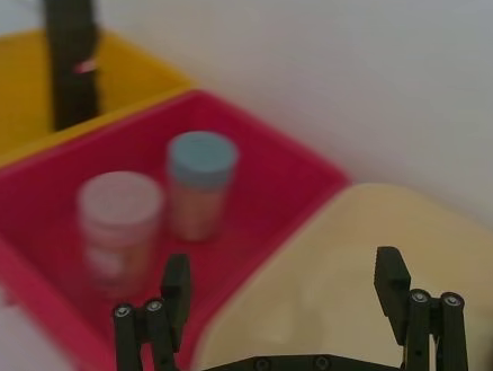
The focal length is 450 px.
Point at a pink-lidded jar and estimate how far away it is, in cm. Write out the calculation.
Position in the image: (118, 202)
Opposite edges: (82, 234), (155, 234)
Span in the image = 155 - 82 = 73 px
Actual span ≈ 4.5 cm
Depth = focal length × actual span / span in the image = 450 × 4.5 / 73 = 27.7 cm
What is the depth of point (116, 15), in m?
0.568
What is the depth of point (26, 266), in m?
0.247
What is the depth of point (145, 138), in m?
0.398
